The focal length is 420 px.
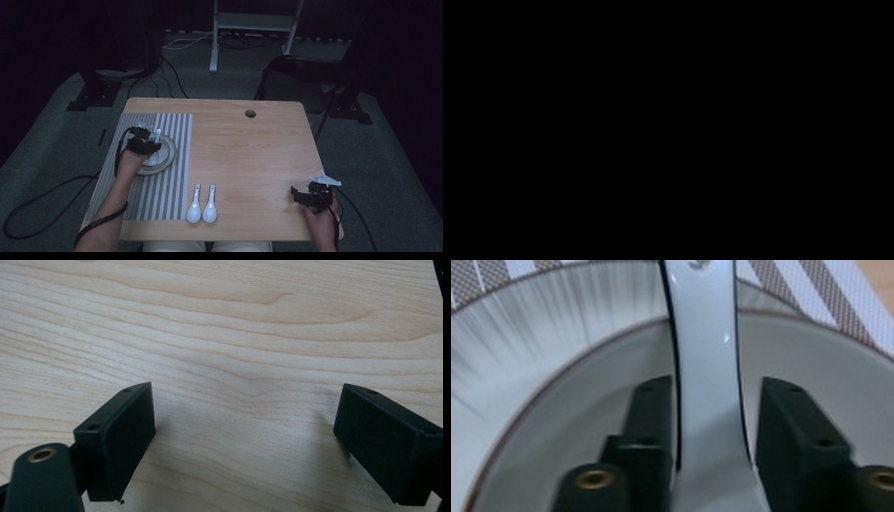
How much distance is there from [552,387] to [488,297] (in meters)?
0.071

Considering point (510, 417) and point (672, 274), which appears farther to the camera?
point (510, 417)

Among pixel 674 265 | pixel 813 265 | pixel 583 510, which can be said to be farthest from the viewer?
pixel 813 265

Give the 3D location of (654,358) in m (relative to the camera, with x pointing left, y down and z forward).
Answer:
(0.004, -0.006, 0.089)

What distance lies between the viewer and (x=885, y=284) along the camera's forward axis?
0.643ft

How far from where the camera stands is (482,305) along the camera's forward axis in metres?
0.140

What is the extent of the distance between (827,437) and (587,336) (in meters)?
0.105

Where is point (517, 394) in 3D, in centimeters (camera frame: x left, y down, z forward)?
(5.6, 0.3, 15.2)

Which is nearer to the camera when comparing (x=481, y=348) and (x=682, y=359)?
(x=682, y=359)

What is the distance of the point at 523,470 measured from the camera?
3.52 inches

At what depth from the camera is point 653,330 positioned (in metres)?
0.094

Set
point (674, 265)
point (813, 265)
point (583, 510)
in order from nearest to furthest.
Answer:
point (583, 510) < point (674, 265) < point (813, 265)

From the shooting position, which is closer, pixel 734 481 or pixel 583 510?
pixel 583 510

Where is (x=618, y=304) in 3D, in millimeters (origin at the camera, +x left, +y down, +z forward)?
(20, -30, 154)

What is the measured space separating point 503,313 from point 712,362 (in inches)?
3.30

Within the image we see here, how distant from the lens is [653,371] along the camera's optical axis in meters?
0.092

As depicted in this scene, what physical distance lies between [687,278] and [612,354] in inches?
0.91

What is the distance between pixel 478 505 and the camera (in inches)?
3.02

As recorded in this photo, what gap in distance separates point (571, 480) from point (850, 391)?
7.1cm

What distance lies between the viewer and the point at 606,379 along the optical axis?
0.091 metres

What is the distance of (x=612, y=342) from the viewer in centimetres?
9.0

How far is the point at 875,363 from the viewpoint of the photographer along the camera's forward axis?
3.79 inches

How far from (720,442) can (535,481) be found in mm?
43
